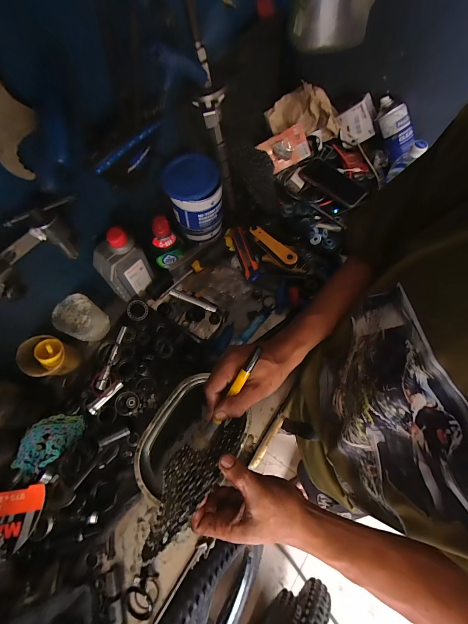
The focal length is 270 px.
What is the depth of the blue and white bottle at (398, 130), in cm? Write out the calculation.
Edges: (384, 95), (402, 155)
True span across the line of sight ≈ 14.5 cm
Apparent span = √((402 - 384)² + (155 - 95)²) = 63 px
Distance from the camera = focal length · true span / apparent span = 270 · 14.5 / 63 = 62.1 cm
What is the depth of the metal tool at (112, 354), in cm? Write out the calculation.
Edges: (123, 325), (97, 391)
True span across the line of sight ≈ 13.8 cm
Apparent span = √((123 - 97)² + (391 - 325)²) = 71 px
Distance from the camera = focal length · true span / apparent span = 270 · 13.8 / 71 = 52.5 cm
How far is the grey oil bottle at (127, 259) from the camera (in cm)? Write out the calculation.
Edges: (102, 241), (145, 292)
True span across the line of sight ≈ 12.6 cm
Apparent span = √((145 - 102)² + (292 - 241)²) = 67 px
Distance from the camera = focal length · true span / apparent span = 270 · 12.6 / 67 = 50.8 cm
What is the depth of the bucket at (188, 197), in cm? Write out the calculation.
Edges: (181, 155), (215, 237)
True span across the line of sight ≈ 17.9 cm
Apparent span = √((215 - 181)² + (237 - 155)²) = 89 px
Distance from the camera = focal length · true span / apparent span = 270 · 17.9 / 89 = 54.3 cm
